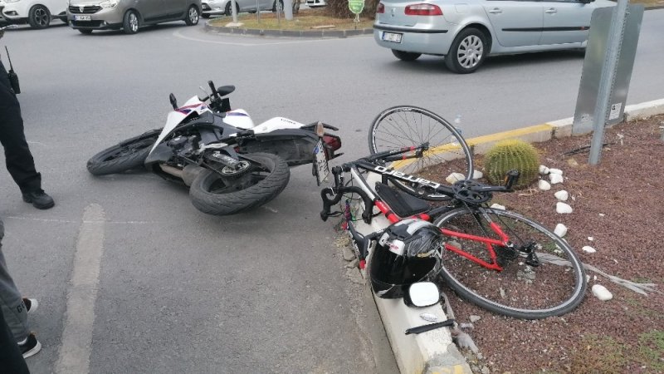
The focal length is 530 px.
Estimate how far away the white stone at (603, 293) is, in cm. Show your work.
Edges: (593, 285), (610, 299)
True span: about 12.9 cm
Span in the image = sqrt((610 - 593)^2 + (299 - 285)^2) = 22 px
Depth = focal length * true span / span in the image = 530 * 12.9 / 22 = 310.8 cm
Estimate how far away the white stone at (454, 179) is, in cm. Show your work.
Edges: (445, 180), (463, 174)
True span: about 15.8 cm
Span in the image = sqrt((463 - 445)^2 + (180 - 174)^2) = 19 px
Depth = focal length * true span / span in the image = 530 * 15.8 / 19 = 440.7 cm
